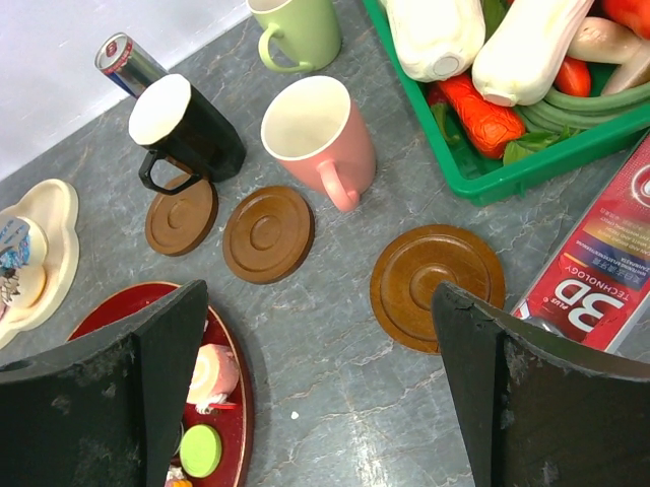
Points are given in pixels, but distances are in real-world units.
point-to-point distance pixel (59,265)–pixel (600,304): 24.9 inches
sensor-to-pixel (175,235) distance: 19.0 inches
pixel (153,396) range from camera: 4.1 inches
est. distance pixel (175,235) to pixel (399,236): 11.0 inches
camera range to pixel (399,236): 14.0 inches
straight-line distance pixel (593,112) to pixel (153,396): 13.3 inches
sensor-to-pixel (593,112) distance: 11.5 inches
